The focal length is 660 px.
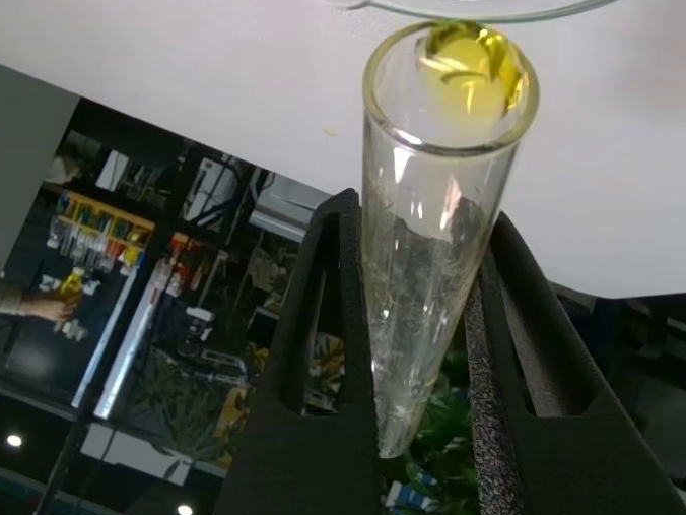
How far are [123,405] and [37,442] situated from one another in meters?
0.984

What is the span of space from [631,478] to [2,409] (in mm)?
4842

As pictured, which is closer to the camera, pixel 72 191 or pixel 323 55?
pixel 323 55

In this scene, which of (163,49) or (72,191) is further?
(72,191)

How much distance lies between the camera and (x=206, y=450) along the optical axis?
380.0cm

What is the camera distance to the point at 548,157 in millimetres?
262

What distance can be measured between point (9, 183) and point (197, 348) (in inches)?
72.79

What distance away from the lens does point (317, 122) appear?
1.108ft

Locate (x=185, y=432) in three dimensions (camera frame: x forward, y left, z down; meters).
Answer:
(3.741, 0.889, 0.982)

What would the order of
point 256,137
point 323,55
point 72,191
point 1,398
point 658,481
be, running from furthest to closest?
point 1,398 > point 72,191 > point 256,137 > point 323,55 > point 658,481

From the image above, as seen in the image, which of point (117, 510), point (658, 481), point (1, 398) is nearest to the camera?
point (658, 481)

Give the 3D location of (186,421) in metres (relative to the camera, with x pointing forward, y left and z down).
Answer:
(3.694, 0.872, 0.908)

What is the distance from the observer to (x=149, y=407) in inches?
145.08

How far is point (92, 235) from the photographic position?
87.01 inches

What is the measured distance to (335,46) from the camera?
0.237 m

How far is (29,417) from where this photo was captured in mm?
4286

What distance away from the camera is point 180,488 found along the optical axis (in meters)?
3.990

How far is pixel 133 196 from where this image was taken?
2.138m

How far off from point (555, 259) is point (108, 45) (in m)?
0.298

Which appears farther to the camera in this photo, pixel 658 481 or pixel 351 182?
pixel 351 182

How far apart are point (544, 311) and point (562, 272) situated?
371mm

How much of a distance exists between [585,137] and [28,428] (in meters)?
4.692

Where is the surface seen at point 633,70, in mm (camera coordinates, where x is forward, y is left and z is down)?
(176, -80, -51)
